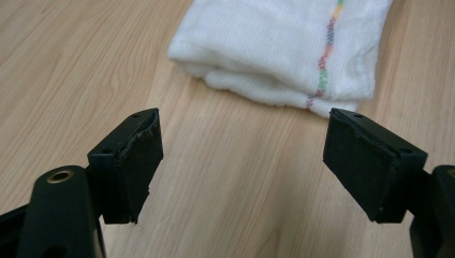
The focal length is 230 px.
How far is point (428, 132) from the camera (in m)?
0.136
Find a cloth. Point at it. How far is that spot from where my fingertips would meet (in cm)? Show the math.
Where the fingertips would meet: pixel (248, 133), depth: about 11.2 cm
Cloth: pixel (284, 48), depth: about 14.2 cm
Ahead = object depth - fingertip depth = 14.2 - 11.2 = 3.0 cm
Right of the fingertips: about 2.5 cm
Down from the fingertips: about -5.1 cm
Distance = sqrt(ahead^2 + right^2 + down^2) = sqrt(3.0^2 + 2.5^2 + (-5.1)^2) = 6.4 cm
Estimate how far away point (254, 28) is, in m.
0.145
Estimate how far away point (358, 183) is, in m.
0.082
